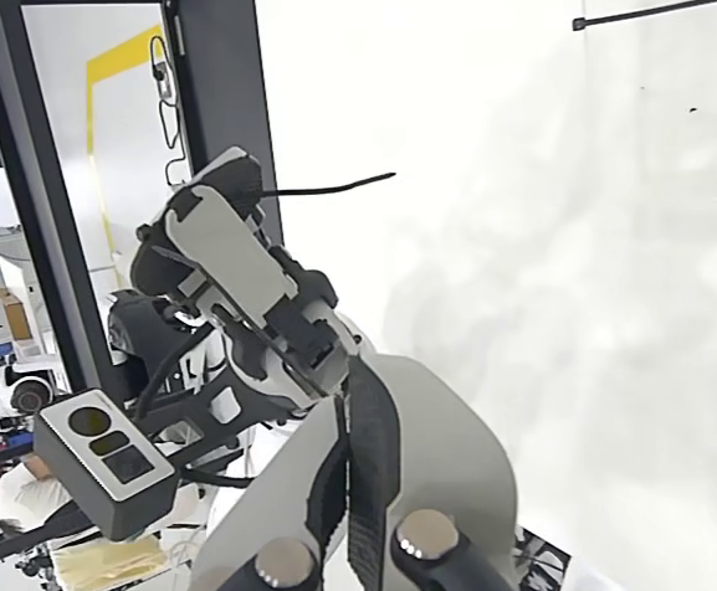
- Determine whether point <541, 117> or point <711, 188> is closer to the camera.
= point <711, 188>
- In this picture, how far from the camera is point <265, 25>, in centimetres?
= 54.8
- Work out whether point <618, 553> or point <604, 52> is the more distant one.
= point <618, 553>
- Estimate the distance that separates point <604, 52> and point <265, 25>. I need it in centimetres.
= 34.3
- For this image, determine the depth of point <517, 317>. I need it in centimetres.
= 38.5
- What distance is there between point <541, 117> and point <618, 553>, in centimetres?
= 26.6
